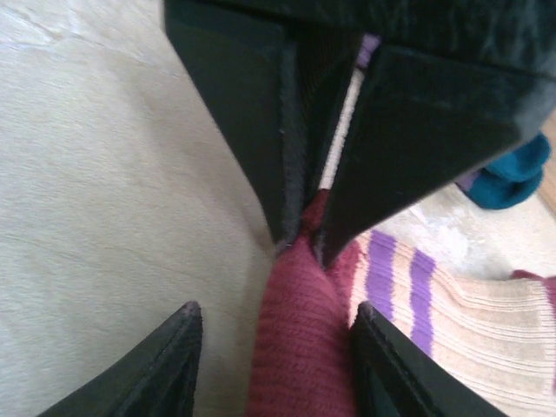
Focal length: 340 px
the surface at column 519, row 241/the surface at column 78, row 342 closer to camera	The surface at column 78, row 342.
the surface at column 290, row 246/the surface at column 167, row 106 closer to camera	The surface at column 290, row 246.
the surface at column 512, row 188/the surface at column 42, row 91 closer to camera	The surface at column 42, row 91.
viewer distance to the surface at column 321, row 373	3.2 inches.
the surface at column 290, row 246–the surface at column 78, row 342 distance	2.4 inches.
